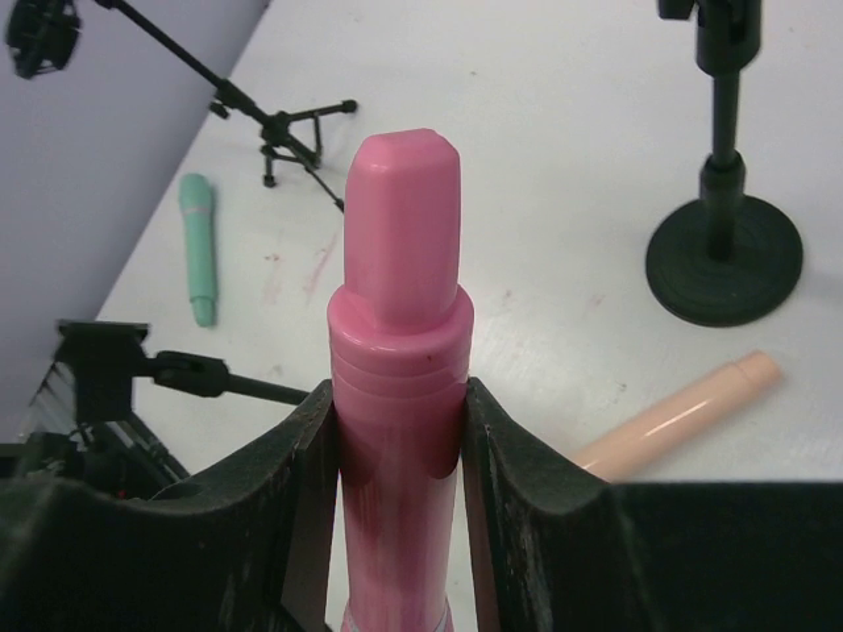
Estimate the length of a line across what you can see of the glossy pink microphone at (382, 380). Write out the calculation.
True size ≈ 2.9 cm
Endpoints: (332, 380), (466, 380)
Size in the image = 466 − 332 = 134 px
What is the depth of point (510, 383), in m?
0.468
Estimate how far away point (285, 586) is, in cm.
7.8
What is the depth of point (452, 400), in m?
0.115
